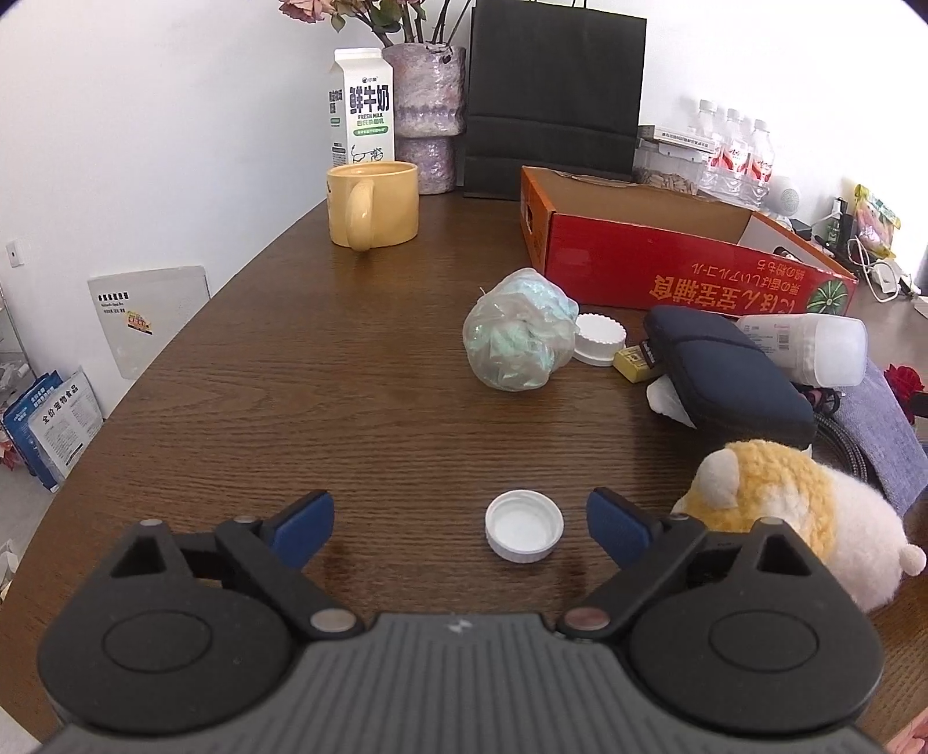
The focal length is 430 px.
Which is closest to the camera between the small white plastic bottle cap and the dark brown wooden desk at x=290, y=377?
the small white plastic bottle cap
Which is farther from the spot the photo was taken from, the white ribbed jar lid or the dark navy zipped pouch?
the white ribbed jar lid
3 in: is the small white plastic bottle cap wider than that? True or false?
false
